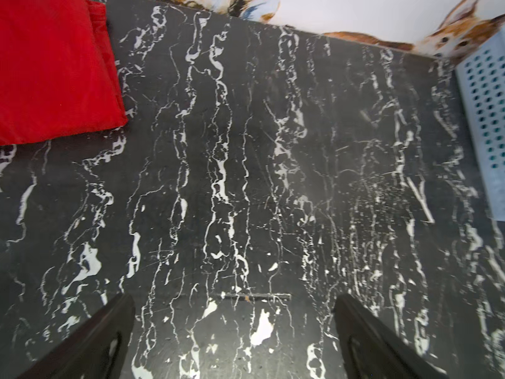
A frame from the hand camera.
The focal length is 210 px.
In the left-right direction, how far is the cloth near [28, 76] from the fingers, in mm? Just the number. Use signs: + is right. -248
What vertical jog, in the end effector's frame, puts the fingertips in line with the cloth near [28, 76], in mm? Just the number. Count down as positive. -82
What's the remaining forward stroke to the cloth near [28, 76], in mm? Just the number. 219
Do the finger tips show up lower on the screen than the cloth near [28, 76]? yes
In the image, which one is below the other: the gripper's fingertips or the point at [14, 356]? the point at [14, 356]
